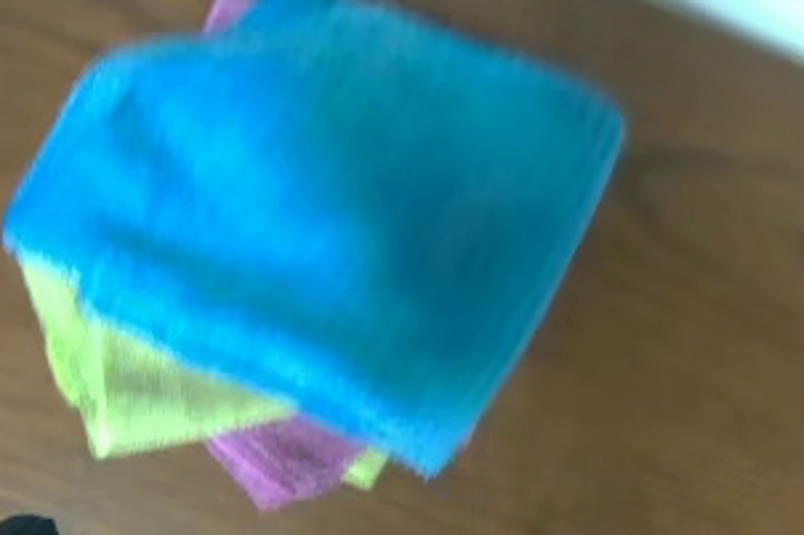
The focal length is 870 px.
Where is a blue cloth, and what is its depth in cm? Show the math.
Location: (310, 190)
Opposite edges: (81, 81), (549, 299)
Apparent size = √((549 − 81)² + (299 − 81)²) = 516 px
True size ≈ 16.9 cm
Depth = focal length × true size ÷ apparent size = 870 × 16.9 ÷ 516 = 28.5 cm
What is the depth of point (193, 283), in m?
0.263
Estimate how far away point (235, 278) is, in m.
0.270
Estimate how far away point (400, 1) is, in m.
0.437
